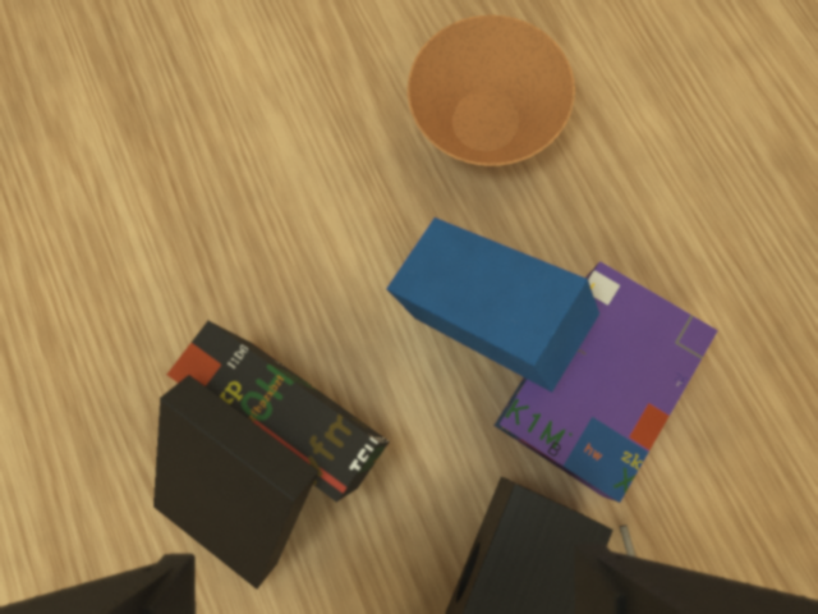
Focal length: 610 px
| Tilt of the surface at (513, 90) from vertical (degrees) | 39 |
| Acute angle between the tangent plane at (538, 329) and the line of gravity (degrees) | 65 |
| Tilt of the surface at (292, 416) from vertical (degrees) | 90 |
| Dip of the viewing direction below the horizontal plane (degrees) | 78 |
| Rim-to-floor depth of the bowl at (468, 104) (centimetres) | 3.5 |
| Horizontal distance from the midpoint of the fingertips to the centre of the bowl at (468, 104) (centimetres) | 22.8 |
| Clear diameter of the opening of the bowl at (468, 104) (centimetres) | 8.9 |
